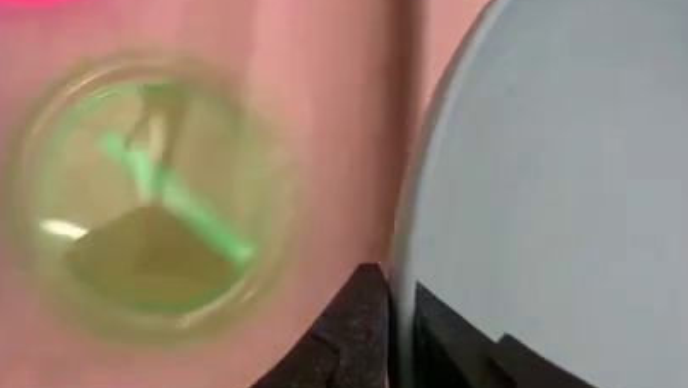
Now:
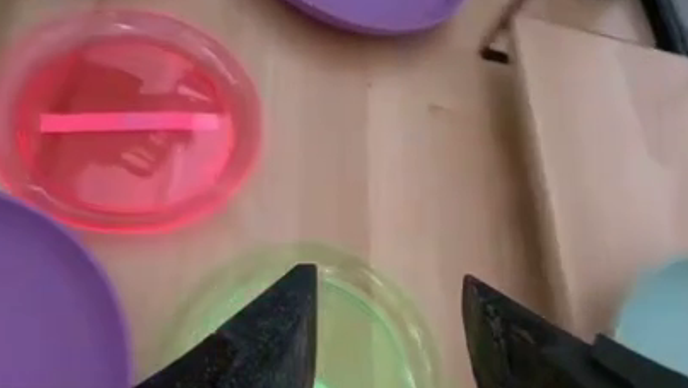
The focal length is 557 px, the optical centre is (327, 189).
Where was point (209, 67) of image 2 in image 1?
out of view
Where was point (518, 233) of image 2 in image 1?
[388, 84]
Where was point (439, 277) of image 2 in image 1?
[310, 110]
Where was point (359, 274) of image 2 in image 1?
[234, 91]
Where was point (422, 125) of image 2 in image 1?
out of view
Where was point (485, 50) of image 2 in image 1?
out of view
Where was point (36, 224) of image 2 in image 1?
out of view
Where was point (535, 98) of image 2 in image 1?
out of view
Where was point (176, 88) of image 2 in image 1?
out of view
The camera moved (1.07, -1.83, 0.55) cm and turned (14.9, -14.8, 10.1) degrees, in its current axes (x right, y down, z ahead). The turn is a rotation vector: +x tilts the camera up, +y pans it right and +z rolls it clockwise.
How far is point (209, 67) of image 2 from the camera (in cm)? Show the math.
Same point in image 1: out of view, so can't triangulate
Depth by eye: about 36.2 cm
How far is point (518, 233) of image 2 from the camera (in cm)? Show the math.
Same point in image 1: (388, 84)
Lens distortion: small
With the camera's turn undone = (388, 84) rotated by (-14.9, 14.8, -10.1) degrees = (531, 206)
Disparity in y = 206 - 233 = -27 px
Pixels from centre = 206 - 189 = 17 px
Depth = (focal length * move down - pixels from centre * move ahead) / disparity = (557 * (-1.83) - 17 * 0.55) / (-27) = (-1019.31 - 9.35) / (-27) = -1028.66 / (-27) = 38.1 cm
